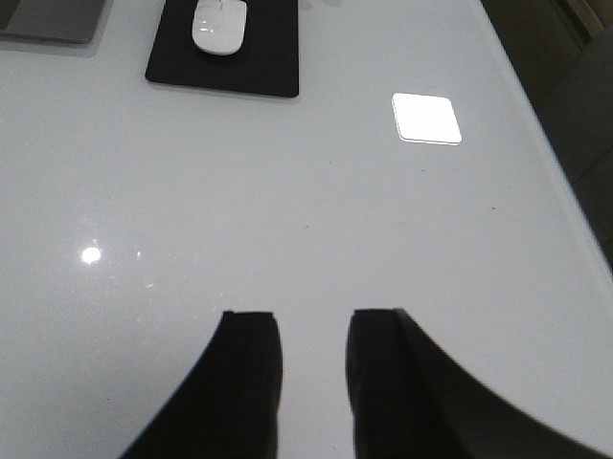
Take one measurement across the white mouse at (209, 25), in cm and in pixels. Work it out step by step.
Physical size ≈ 5.6 cm
Edge pixels: (192, 24), (243, 28)
Size in pixels = √((243 − 192)² + (28 − 24)²) = 51 px
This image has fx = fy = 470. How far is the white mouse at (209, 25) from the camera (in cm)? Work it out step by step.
Depth = focal length × physical size / size in pixels = 470 × 5.6 / 51 = 51.6 cm
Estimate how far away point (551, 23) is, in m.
1.067
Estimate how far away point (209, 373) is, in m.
0.085
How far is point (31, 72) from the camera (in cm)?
47.9
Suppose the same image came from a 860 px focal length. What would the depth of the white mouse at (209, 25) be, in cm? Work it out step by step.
Depth = focal length × physical size / size in pixels = 860 × 5.6 / 51 = 94.4 cm
